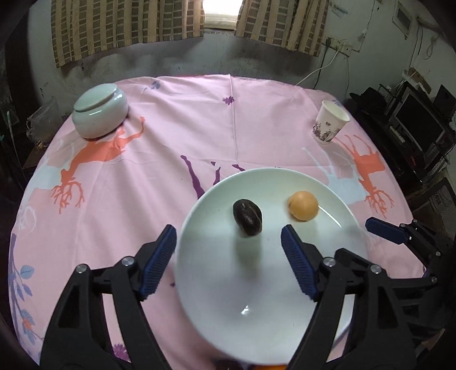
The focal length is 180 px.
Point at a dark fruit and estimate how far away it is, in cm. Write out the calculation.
Location: (246, 212)
Opposite edges: (241, 199), (255, 235)
Apparent span = √((255 − 241)² + (235 − 199)²) = 39 px
Real span ≈ 4.6 cm
Distance from the camera = focal length × real span ÷ apparent span = 180 × 4.6 ÷ 39 = 21.2 cm
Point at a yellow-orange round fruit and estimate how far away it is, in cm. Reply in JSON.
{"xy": [303, 203], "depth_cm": 21.4}
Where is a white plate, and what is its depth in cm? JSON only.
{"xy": [239, 292], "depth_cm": 17.1}
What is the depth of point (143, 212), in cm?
21.4
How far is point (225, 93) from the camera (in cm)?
41.1
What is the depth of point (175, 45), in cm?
70.0
